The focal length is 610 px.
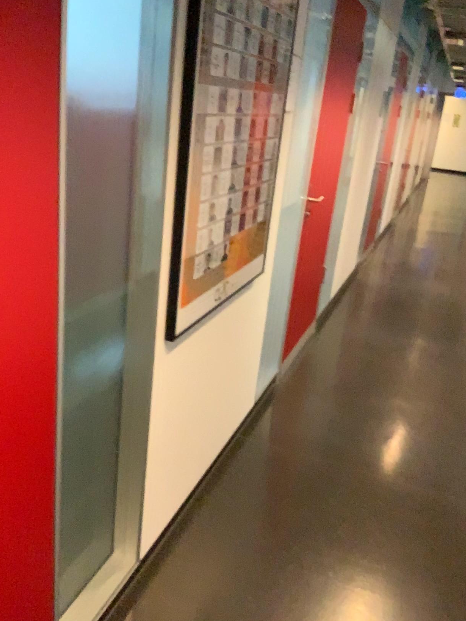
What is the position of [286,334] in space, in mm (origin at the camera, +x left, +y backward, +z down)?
(-325, -3721, 147)

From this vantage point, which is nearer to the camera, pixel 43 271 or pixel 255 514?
pixel 43 271

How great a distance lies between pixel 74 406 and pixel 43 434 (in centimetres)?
39

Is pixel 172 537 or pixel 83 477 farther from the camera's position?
pixel 172 537

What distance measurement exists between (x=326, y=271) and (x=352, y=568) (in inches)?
110

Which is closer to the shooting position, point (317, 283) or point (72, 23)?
point (72, 23)

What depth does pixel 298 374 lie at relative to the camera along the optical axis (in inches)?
148

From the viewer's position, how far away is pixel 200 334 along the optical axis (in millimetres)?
2110

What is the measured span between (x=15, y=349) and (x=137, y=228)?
59cm

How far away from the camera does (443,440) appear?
10.3ft

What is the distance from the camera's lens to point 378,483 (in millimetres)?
2704

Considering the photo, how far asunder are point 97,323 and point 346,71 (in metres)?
2.77

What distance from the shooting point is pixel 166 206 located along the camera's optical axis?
1.63 meters

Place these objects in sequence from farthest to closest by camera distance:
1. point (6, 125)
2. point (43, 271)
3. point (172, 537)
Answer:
point (172, 537) → point (43, 271) → point (6, 125)

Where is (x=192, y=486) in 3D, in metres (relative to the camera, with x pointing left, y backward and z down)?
(0.16, -2.45, 0.70)

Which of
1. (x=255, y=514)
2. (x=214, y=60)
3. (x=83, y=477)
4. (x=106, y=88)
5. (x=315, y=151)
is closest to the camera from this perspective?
(x=106, y=88)

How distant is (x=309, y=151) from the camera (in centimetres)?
310

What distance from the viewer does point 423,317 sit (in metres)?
4.97

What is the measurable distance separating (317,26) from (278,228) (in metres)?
0.94

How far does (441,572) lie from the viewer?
2210mm

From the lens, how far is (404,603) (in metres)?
2.05

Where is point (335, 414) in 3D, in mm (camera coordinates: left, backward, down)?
(-546, -3273, 557)

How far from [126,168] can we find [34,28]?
591 mm
